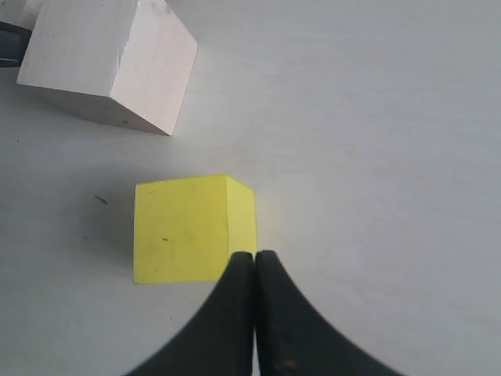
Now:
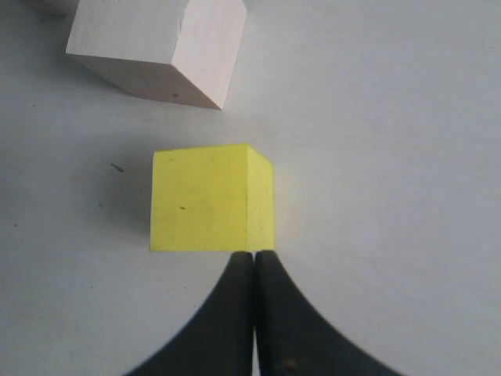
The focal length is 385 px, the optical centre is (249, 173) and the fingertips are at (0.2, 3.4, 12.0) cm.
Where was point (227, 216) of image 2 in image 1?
[209, 246]
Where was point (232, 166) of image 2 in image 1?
[212, 196]
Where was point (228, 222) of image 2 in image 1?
[209, 251]
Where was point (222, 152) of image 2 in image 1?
[202, 183]
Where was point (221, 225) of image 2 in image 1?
[203, 255]
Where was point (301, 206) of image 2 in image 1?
[283, 231]
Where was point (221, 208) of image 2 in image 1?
[202, 238]
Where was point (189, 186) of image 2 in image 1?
[170, 218]
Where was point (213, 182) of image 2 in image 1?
[194, 212]
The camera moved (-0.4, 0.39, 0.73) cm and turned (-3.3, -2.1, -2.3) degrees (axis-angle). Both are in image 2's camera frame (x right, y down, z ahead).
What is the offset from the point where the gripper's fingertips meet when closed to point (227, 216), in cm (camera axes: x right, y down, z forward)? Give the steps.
Match in image 1: (209, 246)
Lens distortion: small
Without the rotation = (209, 246) rotated by (3.3, 2.1, 2.3) degrees = (221, 222)
Disparity in x = 221 − 227 = -6 px, too small to triangulate
Depth by eye ≈ 21.3 cm
Right of the camera = (x − centre x) × depth ÷ focal length = (227 − 249) × 21.3 ÷ 385 = -1.2 cm
Down from the camera = (y − centre y) × depth ÷ focal length = (216 − 173) × 21.3 ÷ 385 = 2.4 cm
From the fingertips = (right, down, depth) − fingertips = (-1.2, 2.4, 21.3) − (0.2, 3.4, 12.0) = (-1.4, -1.0, 9.3) cm
Would the fingertips close on that exact spot? no
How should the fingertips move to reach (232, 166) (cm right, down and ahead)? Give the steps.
Match in image 1: (212, 196)
Lens distortion: small
Without the rotation = (212, 196) rotated by (3.3, 2.1, 2.3) degrees = (226, 173)
Disparity in y = 173 − 166 = 7 px, too small to triangulate
Depth by eye ≈ 21.8 cm
Right of the camera = (x − centre x) × depth ÷ focal length = (232 − 249) × 21.8 ÷ 385 = -1.0 cm
Down from the camera = (y − centre y) × depth ÷ focal length = (166 − 173) × 21.8 ÷ 385 = -0.4 cm
From the fingertips = (right, down, depth) − fingertips = (-1.0, -0.4, 21.8) − (0.2, 3.4, 12.0) = (-1.2, -3.8, 9.8) cm
Would the fingertips close on that exact spot? no
